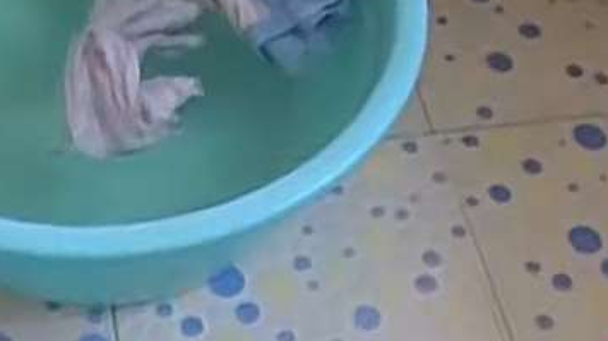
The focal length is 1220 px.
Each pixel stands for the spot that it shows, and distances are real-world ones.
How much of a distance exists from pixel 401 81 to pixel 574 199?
25.3 cm

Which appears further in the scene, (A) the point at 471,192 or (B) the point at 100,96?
(A) the point at 471,192

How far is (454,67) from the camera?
1106mm

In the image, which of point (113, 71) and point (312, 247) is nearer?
point (113, 71)

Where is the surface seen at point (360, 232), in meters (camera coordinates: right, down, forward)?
(0.044, 0.049, 0.975)

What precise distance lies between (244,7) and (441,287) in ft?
0.868

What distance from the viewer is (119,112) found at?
0.835 metres

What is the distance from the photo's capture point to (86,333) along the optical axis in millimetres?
911

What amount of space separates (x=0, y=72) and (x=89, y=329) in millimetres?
223

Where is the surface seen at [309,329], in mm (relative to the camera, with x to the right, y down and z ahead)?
(3, 120, 931)

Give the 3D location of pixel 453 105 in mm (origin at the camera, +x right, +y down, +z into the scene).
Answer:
(130, -57, 1079)

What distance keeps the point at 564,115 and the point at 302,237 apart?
269 mm

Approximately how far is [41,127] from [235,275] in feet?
0.671

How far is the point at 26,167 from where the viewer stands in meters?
0.986

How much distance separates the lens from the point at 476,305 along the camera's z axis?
95.6 cm

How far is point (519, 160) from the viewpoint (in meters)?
1.045

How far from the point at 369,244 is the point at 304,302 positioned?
0.239 ft

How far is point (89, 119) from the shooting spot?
83.8 cm

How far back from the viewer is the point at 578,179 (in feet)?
3.414

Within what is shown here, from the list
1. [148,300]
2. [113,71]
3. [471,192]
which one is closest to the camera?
[113,71]

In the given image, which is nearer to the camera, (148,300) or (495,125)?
(148,300)

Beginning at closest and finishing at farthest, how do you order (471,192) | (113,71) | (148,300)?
(113,71)
(148,300)
(471,192)

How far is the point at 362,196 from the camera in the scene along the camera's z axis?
995 millimetres
